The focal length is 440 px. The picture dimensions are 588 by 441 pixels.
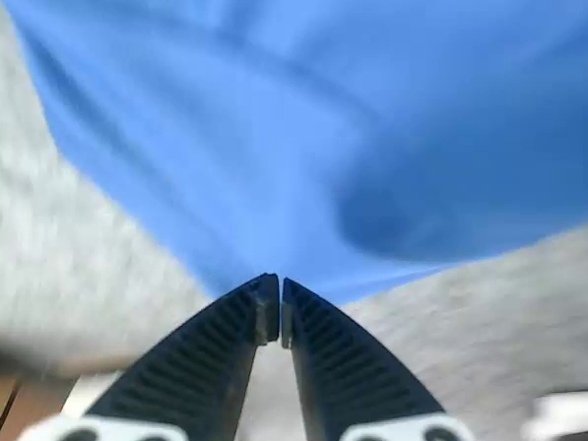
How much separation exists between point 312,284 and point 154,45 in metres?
0.100

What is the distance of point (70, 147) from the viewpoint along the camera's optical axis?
149 mm

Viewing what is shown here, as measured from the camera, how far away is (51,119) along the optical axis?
0.142m

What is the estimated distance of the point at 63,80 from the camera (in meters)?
0.132

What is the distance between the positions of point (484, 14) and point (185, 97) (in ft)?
0.265

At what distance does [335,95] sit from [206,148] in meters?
0.045

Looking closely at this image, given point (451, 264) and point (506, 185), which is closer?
point (506, 185)

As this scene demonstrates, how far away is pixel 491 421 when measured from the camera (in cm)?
22.0

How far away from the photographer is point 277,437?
0.274 meters

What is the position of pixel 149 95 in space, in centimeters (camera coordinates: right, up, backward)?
(-4.2, 3.6, -13.1)

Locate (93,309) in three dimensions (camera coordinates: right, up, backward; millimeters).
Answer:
(-97, -43, -219)

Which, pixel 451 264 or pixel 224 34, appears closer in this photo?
pixel 224 34

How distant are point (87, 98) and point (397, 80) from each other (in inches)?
3.58

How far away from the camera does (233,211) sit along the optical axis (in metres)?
0.157

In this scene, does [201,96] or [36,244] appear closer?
[201,96]

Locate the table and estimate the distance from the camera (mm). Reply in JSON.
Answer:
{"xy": [496, 294], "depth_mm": 160}

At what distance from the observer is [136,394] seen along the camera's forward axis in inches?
3.33

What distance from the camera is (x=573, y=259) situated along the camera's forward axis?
142 millimetres

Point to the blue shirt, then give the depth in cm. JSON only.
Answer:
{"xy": [329, 106], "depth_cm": 12.2}
